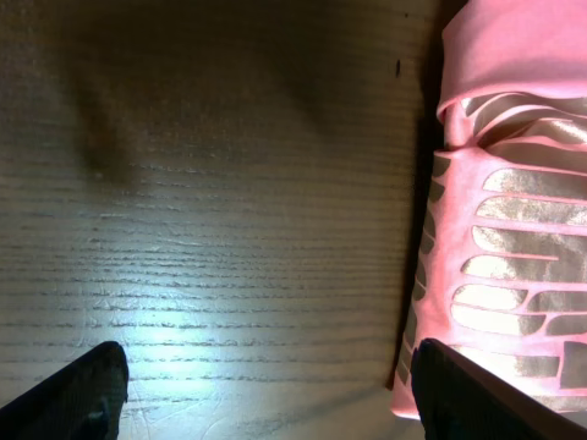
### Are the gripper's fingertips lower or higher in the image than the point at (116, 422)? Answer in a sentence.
The gripper's fingertips are higher in the image.

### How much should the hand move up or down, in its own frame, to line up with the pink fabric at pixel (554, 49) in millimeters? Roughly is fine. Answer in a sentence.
Looking through the wrist camera, the vertical separation between the gripper's forward line and the pink fabric at pixel (554, 49) is 65mm up.

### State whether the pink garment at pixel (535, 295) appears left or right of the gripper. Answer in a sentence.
Relative to my fingers, the pink garment at pixel (535, 295) is on my right.

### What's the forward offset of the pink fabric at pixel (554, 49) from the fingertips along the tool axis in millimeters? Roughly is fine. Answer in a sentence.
To be level with the pink fabric at pixel (554, 49), the gripper must still advance 86mm.

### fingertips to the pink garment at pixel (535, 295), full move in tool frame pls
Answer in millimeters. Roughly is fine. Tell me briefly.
It's 129mm right, 44mm down and 85mm forward in the gripper's frame.

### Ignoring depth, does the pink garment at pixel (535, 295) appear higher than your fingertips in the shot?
Yes.

